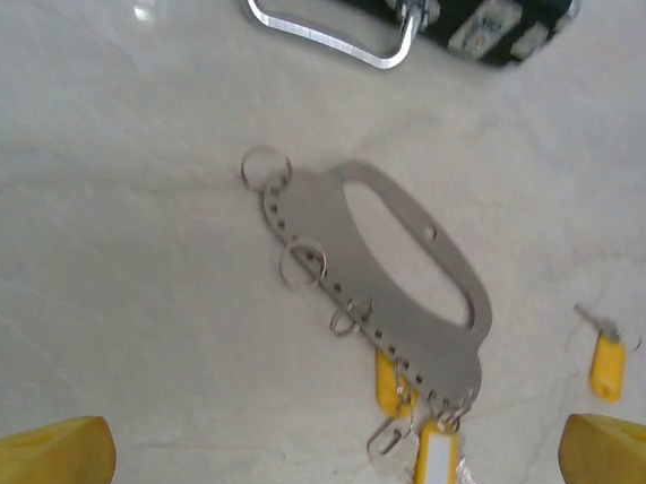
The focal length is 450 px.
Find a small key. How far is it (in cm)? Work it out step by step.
Position in the image: (608, 359)
Opposite edges: (597, 317), (615, 400)
Span in pixels = sqrt((615 - 597)^2 + (400 - 317)^2) = 85 px
Actual span: about 5.4 cm
Distance from the camera = focal length * actual span / span in pixels = 450 * 5.4 / 85 = 28.6 cm
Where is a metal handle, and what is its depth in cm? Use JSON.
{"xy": [286, 23], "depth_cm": 23.9}
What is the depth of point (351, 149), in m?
0.245
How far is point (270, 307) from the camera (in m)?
0.201
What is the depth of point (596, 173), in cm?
34.3
